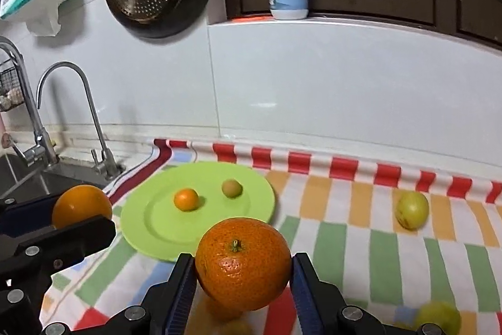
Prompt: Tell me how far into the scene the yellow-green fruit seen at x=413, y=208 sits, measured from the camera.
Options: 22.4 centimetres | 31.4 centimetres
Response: 31.4 centimetres

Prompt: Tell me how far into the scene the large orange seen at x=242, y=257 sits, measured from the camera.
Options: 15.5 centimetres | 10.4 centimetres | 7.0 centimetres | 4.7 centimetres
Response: 10.4 centimetres

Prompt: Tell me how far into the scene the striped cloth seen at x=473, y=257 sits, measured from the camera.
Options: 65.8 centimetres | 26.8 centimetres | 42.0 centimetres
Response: 26.8 centimetres

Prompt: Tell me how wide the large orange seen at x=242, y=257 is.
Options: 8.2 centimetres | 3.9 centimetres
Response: 3.9 centimetres

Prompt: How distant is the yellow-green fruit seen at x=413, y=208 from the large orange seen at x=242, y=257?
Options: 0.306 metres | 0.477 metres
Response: 0.306 metres

